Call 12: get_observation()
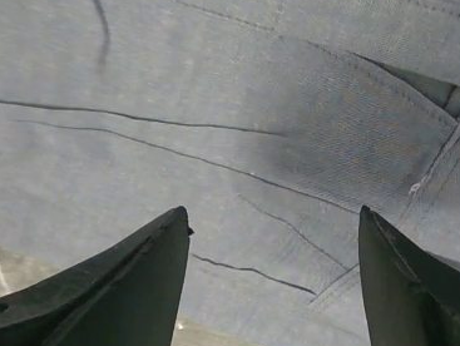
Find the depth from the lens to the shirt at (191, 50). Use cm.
17cm
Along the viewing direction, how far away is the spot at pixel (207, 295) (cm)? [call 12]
24cm
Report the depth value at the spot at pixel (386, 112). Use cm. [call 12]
17cm
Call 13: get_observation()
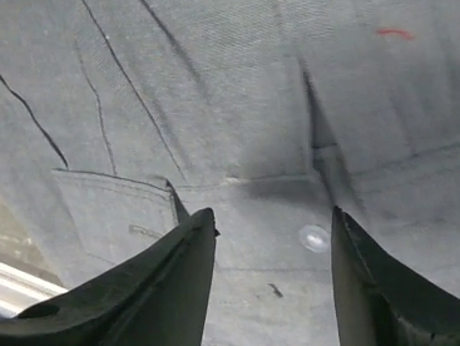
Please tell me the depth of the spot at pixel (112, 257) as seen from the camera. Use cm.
25cm
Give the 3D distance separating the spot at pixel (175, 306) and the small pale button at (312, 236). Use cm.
10cm
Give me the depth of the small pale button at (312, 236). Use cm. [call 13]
19cm
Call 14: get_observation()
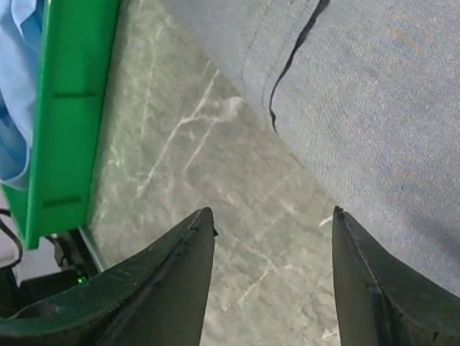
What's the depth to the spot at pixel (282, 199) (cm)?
28cm
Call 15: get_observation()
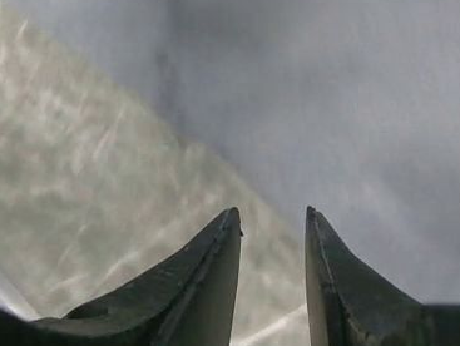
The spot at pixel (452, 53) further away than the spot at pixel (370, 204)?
no
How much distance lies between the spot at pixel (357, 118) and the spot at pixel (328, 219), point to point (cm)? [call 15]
5cm
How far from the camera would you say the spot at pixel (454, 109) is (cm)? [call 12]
16cm
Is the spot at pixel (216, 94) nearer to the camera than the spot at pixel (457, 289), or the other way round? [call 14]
the spot at pixel (457, 289)
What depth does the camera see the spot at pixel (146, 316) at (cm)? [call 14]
8cm
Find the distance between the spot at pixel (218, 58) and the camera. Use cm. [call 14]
25cm
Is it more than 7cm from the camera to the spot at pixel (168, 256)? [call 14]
yes
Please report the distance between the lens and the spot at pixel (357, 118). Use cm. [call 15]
22cm
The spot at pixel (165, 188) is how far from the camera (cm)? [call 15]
30cm
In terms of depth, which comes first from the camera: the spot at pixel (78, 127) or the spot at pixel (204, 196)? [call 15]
the spot at pixel (204, 196)
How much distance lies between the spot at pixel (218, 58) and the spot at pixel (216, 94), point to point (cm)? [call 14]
8cm
